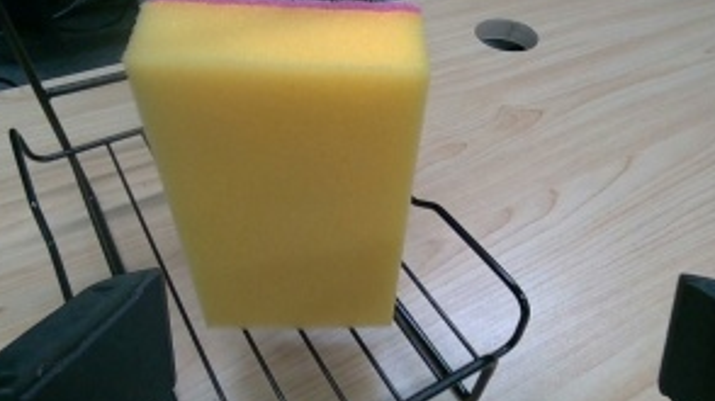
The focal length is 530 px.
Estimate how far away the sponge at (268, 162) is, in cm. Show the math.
Actual span ~ 6.8 cm
Opposite edges: (154, 157), (414, 169)
Apparent span = sqrt((414 - 154)**2 + (169 - 157)**2) = 260 px
Depth = focal length * actual span / apparent span = 530 * 6.8 / 260 = 13.9 cm
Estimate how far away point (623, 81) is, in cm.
38.1
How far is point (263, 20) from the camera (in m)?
0.128
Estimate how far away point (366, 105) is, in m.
0.126
